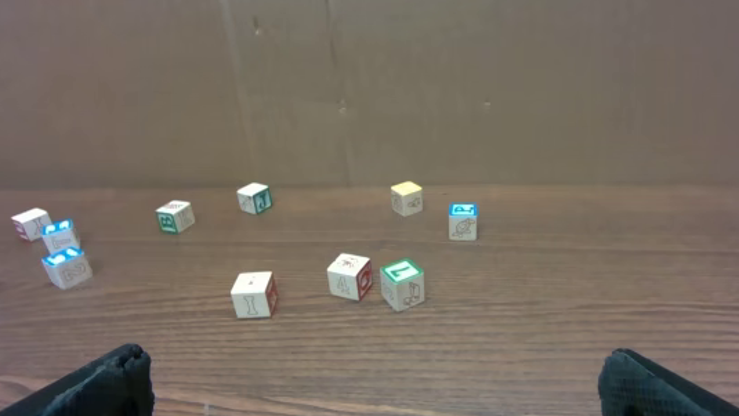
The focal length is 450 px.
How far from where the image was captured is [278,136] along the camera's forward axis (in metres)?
0.650

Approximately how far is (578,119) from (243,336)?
46.7 cm

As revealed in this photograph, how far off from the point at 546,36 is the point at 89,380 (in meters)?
0.568

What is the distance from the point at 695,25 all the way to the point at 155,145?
0.745 metres

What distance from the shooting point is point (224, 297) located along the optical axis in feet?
1.441

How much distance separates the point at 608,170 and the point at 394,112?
0.295m

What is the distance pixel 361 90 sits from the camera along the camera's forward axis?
59.7 centimetres

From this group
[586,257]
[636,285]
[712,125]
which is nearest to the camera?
[636,285]

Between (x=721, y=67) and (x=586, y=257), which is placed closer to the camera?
(x=586, y=257)

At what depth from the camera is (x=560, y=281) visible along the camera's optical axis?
40.8 cm

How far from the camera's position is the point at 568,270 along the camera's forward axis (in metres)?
0.422

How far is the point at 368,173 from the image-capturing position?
0.648 metres

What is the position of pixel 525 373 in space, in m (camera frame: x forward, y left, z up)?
(0.318, -0.112, -0.119)

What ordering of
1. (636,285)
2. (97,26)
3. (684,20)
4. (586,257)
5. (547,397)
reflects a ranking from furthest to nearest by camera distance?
(97,26), (684,20), (586,257), (636,285), (547,397)

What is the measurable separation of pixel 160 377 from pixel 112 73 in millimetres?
506

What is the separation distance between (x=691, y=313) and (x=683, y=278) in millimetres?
51

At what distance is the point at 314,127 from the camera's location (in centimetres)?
63.3

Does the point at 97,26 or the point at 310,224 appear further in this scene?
the point at 97,26

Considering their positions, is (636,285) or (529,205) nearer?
(636,285)

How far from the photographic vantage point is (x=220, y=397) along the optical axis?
1.078ft

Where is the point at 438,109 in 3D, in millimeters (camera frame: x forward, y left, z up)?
(587, -92, 129)

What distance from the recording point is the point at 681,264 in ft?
1.347

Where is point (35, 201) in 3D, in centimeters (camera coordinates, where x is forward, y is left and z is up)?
(72.1, 52.6, 1.1)
